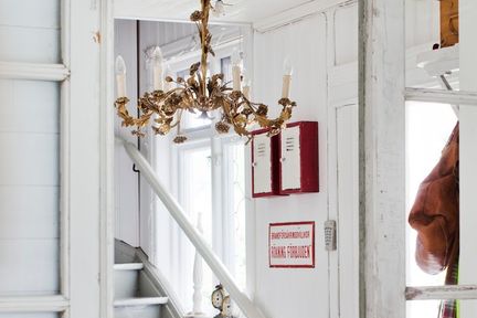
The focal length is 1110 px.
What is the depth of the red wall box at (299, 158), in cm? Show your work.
Endpoints: (299, 121), (299, 194)
True span ≈ 31.8 cm
Span in the image = 194 − 121 = 73 px
Distance from the camera = focal length × true span ÷ span in the image = 1110 × 31.8 ÷ 73 = 483.5 cm
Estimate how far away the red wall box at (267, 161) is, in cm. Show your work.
Endpoints: (265, 132), (264, 197)
True span ≈ 30.2 cm
Span in the image = √((265 − 264)² + (197 − 132)²) = 65 px
Distance from the camera = focal length × true span ÷ span in the image = 1110 × 30.2 ÷ 65 = 515.7 cm
